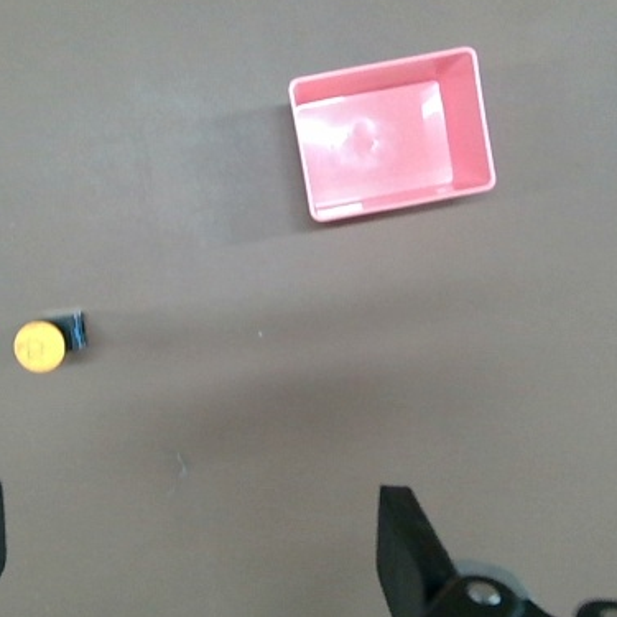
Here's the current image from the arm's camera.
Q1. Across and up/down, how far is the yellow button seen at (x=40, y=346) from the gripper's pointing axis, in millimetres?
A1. Move 137 millimetres left and 34 millimetres down.

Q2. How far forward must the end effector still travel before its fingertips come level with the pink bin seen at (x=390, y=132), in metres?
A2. About 0.402 metres.

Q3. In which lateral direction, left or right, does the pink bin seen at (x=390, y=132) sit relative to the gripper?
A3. I'd say right.

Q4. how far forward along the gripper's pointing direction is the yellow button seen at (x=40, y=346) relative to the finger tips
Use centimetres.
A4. It's 31.8 centimetres.

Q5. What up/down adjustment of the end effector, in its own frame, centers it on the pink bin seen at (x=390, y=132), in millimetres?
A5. Move the gripper 133 millimetres up.

